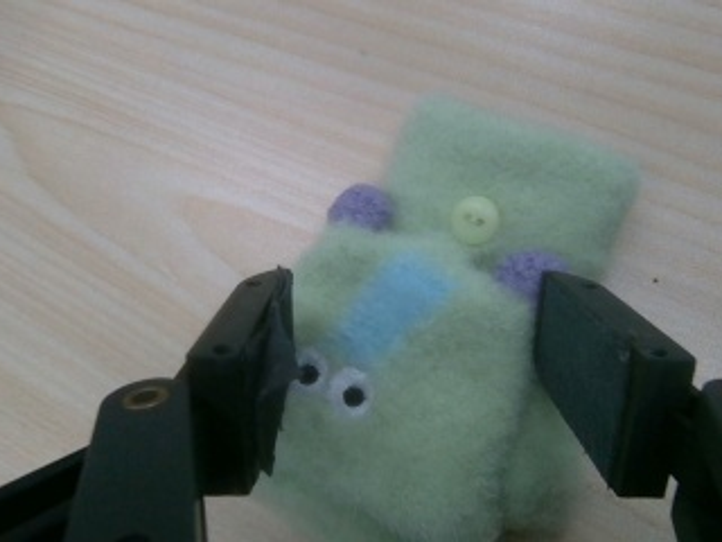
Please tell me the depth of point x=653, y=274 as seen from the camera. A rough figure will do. 13 cm
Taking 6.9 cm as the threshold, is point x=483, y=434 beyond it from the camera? yep
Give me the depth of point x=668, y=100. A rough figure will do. 14 cm
